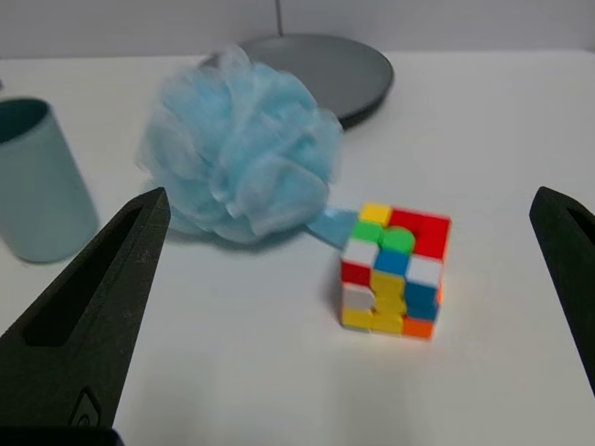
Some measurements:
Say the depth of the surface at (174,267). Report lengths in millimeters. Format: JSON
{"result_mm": 349}
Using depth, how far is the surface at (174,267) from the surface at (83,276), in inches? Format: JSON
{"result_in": 10.2}
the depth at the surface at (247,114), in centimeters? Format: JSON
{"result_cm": 29.2}
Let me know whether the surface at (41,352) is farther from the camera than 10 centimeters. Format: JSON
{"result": false}
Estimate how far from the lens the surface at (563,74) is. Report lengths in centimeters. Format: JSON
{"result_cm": 55.0}
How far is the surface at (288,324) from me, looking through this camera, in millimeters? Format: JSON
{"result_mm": 304}
